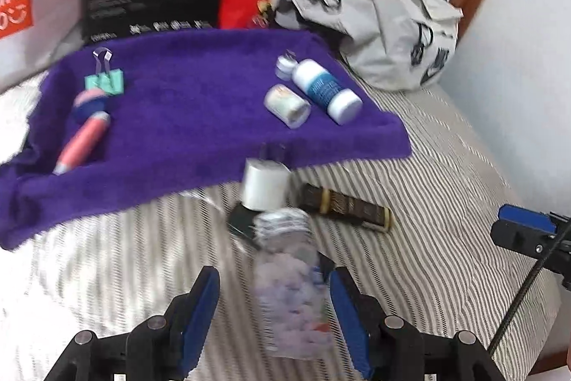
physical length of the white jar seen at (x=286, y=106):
0.04 meters
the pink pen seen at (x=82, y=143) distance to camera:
0.16 meters
